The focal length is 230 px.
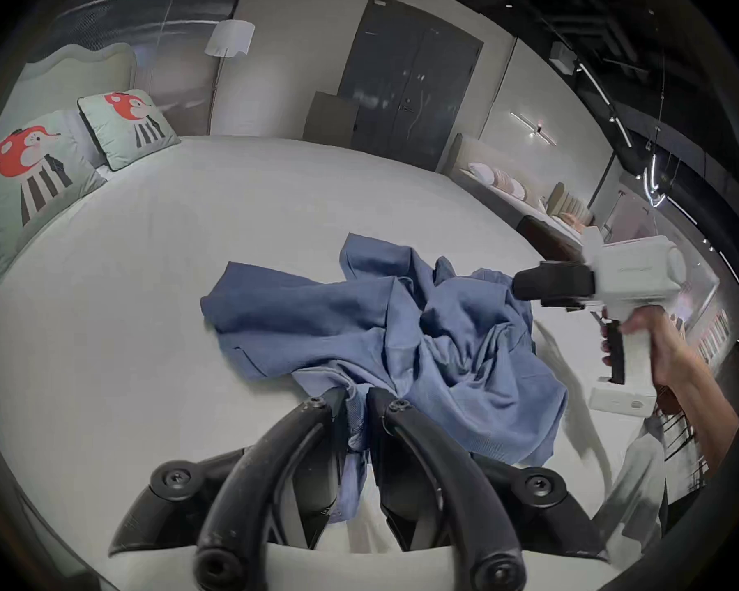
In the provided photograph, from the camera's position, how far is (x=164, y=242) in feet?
0.747

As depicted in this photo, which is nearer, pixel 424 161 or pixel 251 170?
pixel 251 170

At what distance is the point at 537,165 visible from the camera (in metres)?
2.738

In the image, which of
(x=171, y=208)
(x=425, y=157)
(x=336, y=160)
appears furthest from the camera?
(x=425, y=157)

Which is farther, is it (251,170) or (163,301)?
(251,170)

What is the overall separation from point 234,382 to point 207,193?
39.1 cm

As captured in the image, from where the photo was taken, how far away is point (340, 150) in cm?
97.6

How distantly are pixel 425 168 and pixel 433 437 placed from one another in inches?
126.60

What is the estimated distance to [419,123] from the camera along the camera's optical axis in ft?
7.416

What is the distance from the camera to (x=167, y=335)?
0.505 feet

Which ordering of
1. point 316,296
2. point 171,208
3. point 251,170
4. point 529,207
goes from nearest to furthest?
point 316,296, point 171,208, point 251,170, point 529,207

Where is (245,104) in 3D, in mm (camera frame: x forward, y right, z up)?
(1649, -1280, 1983)

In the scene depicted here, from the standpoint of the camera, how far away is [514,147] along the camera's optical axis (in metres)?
2.521

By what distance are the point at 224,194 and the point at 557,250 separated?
6.120 feet

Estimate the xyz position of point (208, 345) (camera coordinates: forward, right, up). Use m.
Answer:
(0.164, -0.136, -0.043)

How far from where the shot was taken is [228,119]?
1.691m

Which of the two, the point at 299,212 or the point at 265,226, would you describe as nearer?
the point at 265,226

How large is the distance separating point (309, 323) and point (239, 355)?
0.063 m

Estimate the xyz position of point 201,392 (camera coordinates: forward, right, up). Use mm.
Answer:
(136, -125, -74)

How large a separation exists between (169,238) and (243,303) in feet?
0.661

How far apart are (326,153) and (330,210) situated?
23.32 inches

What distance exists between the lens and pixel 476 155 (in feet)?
7.858

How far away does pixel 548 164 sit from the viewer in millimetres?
2733
